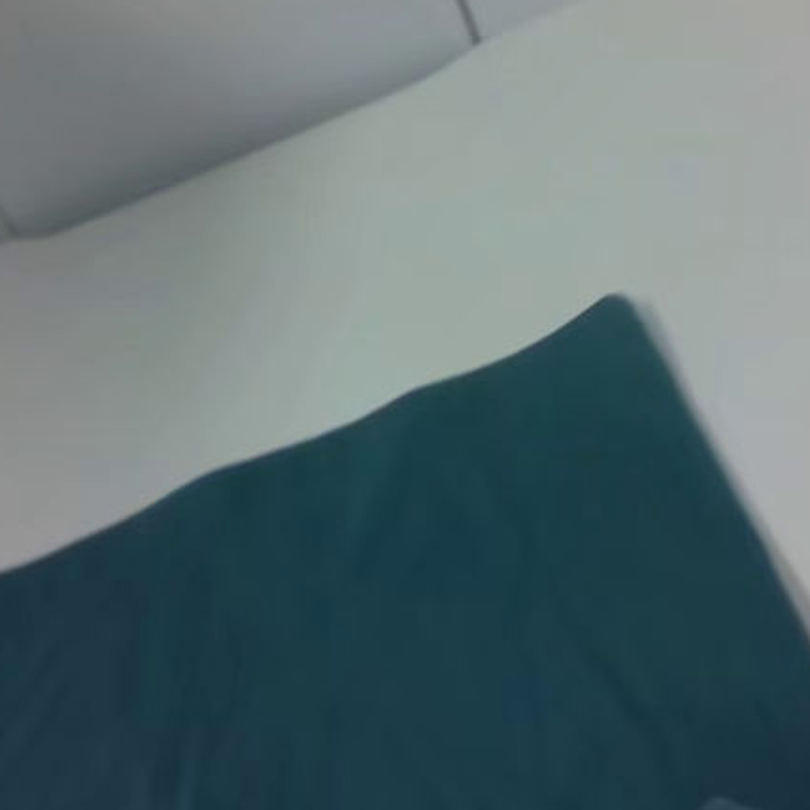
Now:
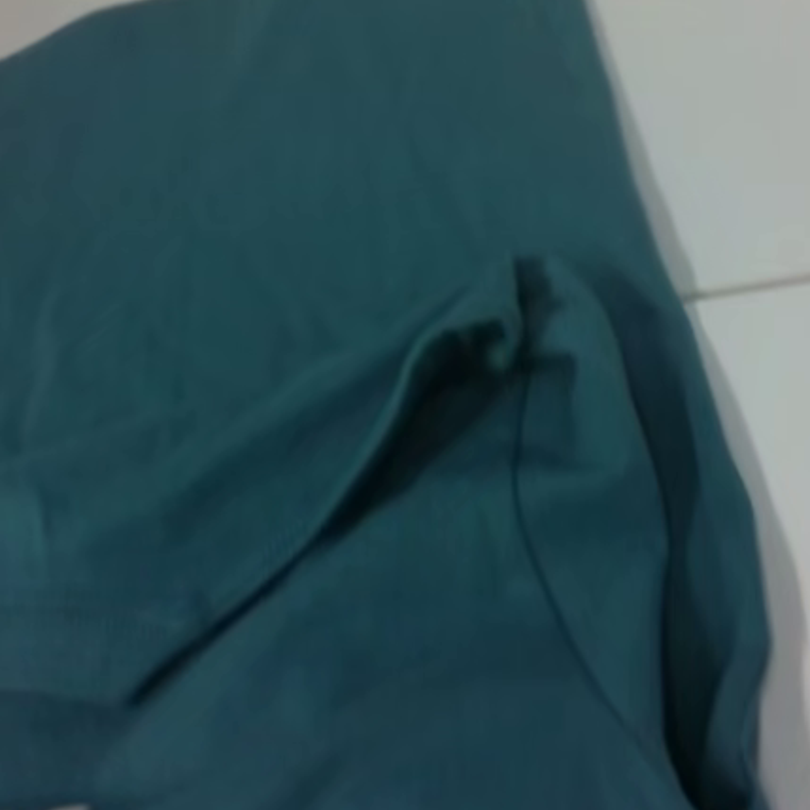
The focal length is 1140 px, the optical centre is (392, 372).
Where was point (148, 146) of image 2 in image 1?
[277, 611]
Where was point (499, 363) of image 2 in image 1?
out of view
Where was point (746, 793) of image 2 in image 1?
out of view
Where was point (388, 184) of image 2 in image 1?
[539, 646]
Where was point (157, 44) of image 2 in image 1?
[274, 501]
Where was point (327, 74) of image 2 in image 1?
[453, 527]
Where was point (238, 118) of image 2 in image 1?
[368, 577]
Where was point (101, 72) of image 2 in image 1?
[219, 534]
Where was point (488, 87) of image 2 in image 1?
[624, 536]
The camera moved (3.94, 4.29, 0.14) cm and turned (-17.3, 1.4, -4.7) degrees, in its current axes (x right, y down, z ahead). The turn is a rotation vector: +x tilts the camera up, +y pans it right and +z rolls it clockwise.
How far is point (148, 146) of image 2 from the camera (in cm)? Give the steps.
Match in image 1: (277, 611)
Lens distortion: small
Without the rotation = (277, 611) rotated by (17.3, -1.4, 4.7) degrees = (246, 252)
Parallax in y = 252 - 146 = 106 px
Pixels from centre = 252 - 372 = -120 px
Depth = (focal length * move down - pixels from centre * move ahead) / parallax = (1140 * 4.29 - (-120) * 0.14) / 106 = (4890.6 - (-16.8)) / 106 = 4907.4 / 106 = 46.3 cm
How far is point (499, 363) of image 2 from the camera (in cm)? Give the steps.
Match in image 1: out of view, so can't triangulate
Depth by eye ~ 33.5 cm
